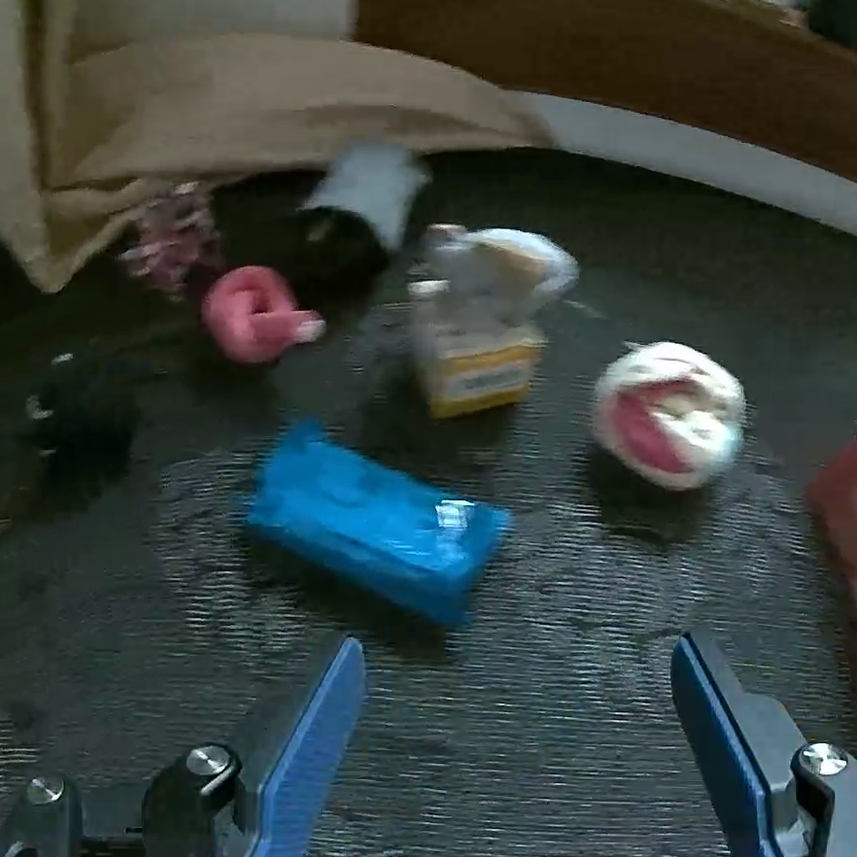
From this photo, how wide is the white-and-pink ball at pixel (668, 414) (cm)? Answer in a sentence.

To grasp the white-and-pink ball at pixel (668, 414), the gripper must open about 7.2cm.

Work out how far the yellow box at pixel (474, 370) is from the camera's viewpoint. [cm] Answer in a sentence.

The distance from the camera to the yellow box at pixel (474, 370) is 25.5cm.

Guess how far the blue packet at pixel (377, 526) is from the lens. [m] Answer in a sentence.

Measured from the camera, the blue packet at pixel (377, 526) is 0.229m away.

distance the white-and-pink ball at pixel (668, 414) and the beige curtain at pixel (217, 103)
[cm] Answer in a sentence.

distance from the white-and-pink ball at pixel (668, 414) to the beige curtain at pixel (217, 103) is roughly 34.3cm

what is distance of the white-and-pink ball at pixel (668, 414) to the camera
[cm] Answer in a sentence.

Relative to the camera, the white-and-pink ball at pixel (668, 414) sits at a depth of 25.9cm.

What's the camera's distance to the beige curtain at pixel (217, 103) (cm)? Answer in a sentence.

The beige curtain at pixel (217, 103) has a depth from the camera of 29.6cm.

